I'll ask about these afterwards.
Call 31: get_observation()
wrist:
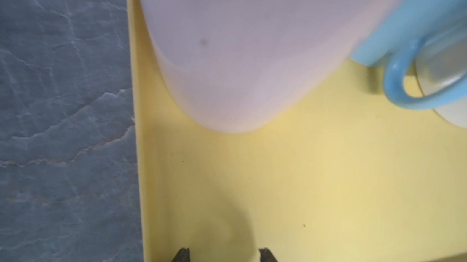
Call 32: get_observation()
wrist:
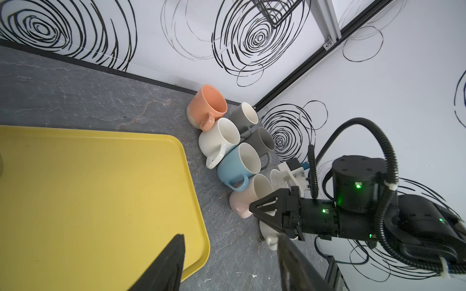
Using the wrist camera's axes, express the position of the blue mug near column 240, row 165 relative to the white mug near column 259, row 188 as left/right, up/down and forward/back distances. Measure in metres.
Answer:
0.053 metres to the left, 0.061 metres up, 0.043 metres back
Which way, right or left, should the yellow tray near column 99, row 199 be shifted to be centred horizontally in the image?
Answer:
right
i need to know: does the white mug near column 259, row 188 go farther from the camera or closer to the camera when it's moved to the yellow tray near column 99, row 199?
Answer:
closer
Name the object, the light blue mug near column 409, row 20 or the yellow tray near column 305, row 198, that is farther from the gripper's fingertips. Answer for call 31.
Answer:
the light blue mug
